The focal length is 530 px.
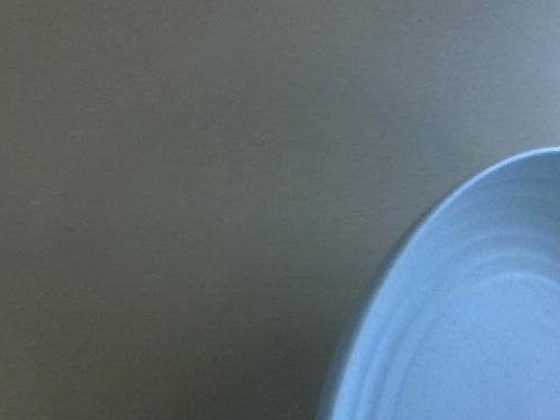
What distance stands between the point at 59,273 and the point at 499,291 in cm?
17.0

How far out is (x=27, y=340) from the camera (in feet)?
0.669

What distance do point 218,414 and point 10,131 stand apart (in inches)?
5.77

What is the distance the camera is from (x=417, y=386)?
0.179 meters

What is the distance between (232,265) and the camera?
0.236m

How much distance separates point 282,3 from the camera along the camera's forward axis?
0.247 m

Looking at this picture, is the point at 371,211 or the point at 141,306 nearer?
the point at 141,306

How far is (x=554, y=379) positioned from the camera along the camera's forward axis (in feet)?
0.672

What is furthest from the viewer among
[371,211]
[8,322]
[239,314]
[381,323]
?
[371,211]

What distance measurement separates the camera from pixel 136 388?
21.9 centimetres

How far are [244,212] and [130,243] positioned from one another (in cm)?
5.2

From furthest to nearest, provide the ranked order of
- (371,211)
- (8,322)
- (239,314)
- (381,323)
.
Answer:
(371,211) → (239,314) → (8,322) → (381,323)

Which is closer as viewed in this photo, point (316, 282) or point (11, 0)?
point (11, 0)

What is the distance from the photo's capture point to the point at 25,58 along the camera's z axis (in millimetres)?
206

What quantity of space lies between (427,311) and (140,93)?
144mm

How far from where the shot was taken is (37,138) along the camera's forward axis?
8.15 inches

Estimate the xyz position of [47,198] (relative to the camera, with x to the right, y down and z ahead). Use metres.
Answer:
(-0.092, -0.004, 0.208)

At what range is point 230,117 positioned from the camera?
9.31 inches

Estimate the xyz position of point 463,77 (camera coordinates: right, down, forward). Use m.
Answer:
(0.097, -0.070, 0.285)

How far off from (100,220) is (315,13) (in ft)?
0.453

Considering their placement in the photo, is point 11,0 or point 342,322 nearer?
point 11,0

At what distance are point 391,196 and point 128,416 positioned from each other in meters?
0.160

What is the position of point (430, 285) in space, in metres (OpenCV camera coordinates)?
(0.051, 0.026, 0.180)
